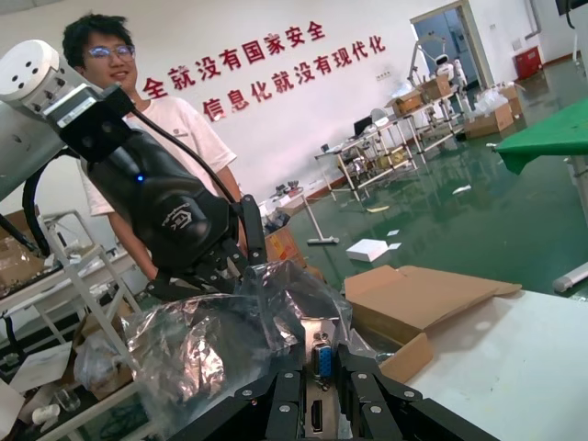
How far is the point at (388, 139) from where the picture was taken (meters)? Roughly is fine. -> around 4.97 meters
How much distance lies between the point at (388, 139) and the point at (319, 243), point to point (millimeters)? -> around 2256 millimeters
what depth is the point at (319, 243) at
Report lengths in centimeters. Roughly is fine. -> around 351 centimeters
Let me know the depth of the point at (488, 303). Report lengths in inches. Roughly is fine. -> around 25 inches
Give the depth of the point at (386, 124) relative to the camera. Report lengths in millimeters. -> around 4208 millimeters
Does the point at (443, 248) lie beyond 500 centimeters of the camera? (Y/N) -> N
